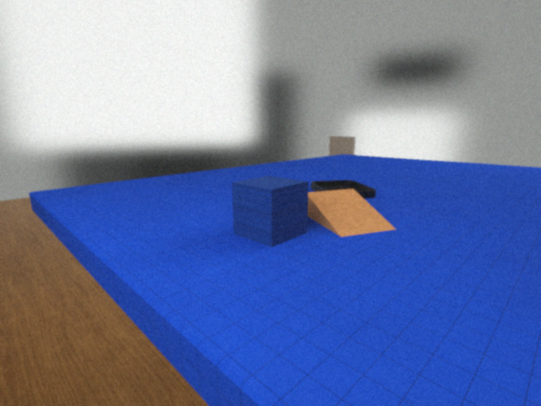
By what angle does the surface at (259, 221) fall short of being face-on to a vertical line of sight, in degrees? 90 deg
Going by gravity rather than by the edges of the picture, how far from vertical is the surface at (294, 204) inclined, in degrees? 0 deg
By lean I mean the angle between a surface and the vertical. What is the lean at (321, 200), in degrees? 71 deg
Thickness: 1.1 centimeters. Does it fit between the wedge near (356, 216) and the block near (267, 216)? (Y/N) Y
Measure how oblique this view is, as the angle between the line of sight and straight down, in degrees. 76 deg
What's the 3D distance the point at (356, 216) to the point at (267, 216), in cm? 10.2 centimeters
